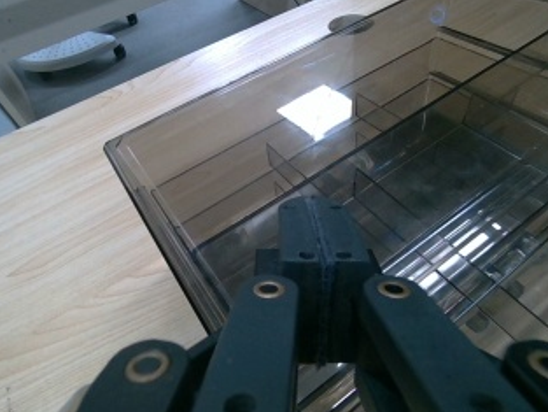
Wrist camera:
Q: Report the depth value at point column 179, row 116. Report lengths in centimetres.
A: 18.5 centimetres
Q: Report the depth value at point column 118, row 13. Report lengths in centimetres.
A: 117.5 centimetres
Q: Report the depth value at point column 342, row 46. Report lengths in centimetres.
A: 22.3 centimetres
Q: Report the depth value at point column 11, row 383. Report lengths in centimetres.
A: 20.8 centimetres
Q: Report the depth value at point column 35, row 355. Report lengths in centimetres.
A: 21.7 centimetres
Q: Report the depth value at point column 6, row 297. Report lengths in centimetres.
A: 24.4 centimetres
